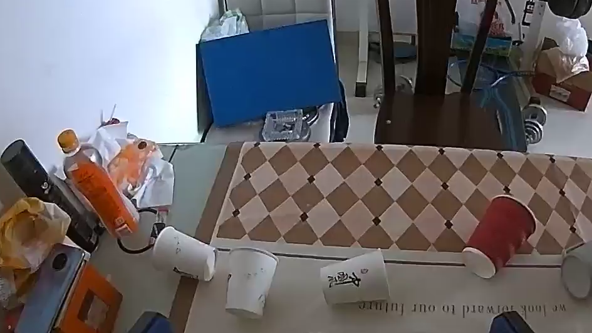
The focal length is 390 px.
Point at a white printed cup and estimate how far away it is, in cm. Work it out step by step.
Pixel: (356, 278)
Opposite edges: (320, 285), (387, 274)
Span in the image = sqrt((387 - 320)^2 + (285 - 274)^2) = 68 px
Actual span: about 9.0 cm
Distance = focal length * actual span / span in the image = 390 * 9.0 / 68 = 51.6 cm
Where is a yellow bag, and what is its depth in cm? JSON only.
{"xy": [19, 241], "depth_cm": 44.0}
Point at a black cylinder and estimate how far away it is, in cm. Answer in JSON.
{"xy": [32, 172], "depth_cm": 46.3}
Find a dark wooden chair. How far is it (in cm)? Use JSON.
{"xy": [435, 53], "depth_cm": 125.7}
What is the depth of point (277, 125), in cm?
120.7
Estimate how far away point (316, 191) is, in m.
0.683
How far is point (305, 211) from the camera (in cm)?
65.6
